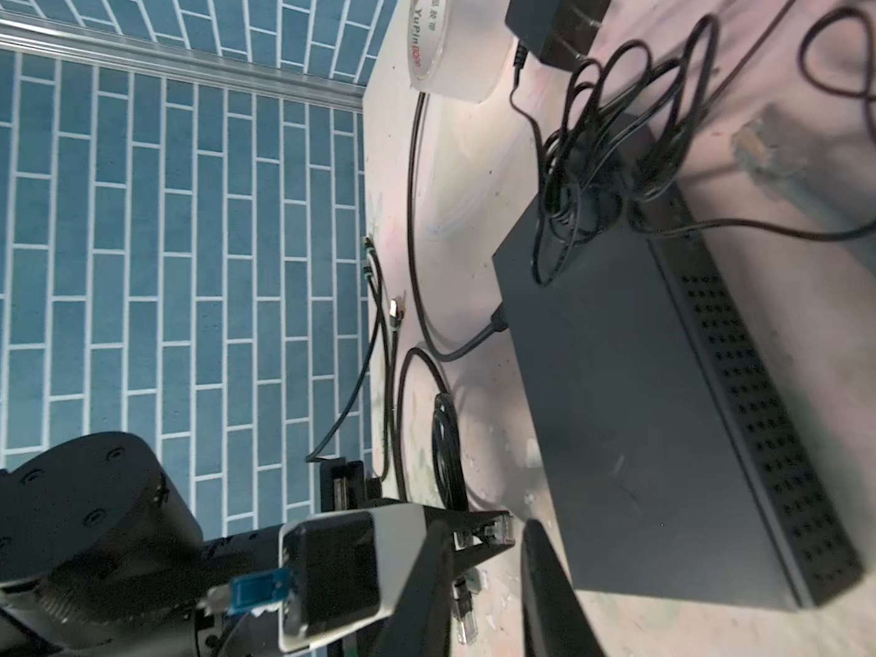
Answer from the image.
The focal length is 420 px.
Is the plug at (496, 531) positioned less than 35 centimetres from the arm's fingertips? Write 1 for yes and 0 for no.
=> 1
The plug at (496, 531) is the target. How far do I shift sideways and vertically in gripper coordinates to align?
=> 1.0 centimetres right, then 11.1 centimetres down
